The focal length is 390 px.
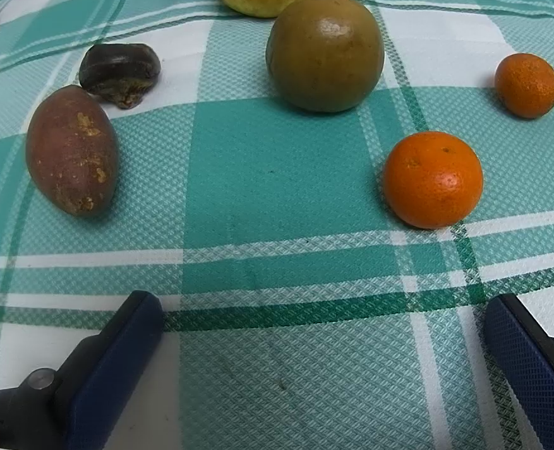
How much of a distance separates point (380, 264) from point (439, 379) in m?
0.041

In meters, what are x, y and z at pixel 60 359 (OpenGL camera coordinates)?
(-0.074, -0.047, -0.112)

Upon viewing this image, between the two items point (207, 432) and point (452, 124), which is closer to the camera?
point (207, 432)

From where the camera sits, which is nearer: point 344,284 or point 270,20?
point 344,284

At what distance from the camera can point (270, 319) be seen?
0.114m

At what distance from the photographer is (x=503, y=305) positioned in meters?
0.092

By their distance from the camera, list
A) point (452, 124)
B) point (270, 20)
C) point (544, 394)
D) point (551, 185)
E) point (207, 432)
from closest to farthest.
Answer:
point (544, 394)
point (207, 432)
point (551, 185)
point (452, 124)
point (270, 20)

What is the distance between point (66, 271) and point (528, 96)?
0.197 meters

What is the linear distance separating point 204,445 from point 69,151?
0.100 metres

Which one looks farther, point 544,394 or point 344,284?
point 344,284

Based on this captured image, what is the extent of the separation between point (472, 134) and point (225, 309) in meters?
0.117

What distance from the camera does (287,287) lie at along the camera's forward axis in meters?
0.119

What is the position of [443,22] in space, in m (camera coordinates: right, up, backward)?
(0.095, 0.116, -0.188)

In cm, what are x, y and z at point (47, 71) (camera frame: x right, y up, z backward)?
(-15.0, 9.2, -20.3)

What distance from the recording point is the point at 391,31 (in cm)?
18.4

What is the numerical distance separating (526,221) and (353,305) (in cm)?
7.1

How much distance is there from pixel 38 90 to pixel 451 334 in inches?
9.51

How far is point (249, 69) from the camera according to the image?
0.575ft

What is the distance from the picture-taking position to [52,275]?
129 millimetres

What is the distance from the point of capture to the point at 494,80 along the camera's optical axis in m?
0.159

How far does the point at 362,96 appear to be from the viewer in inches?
5.71

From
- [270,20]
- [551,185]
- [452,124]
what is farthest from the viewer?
[270,20]

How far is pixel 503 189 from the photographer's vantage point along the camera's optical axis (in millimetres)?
128
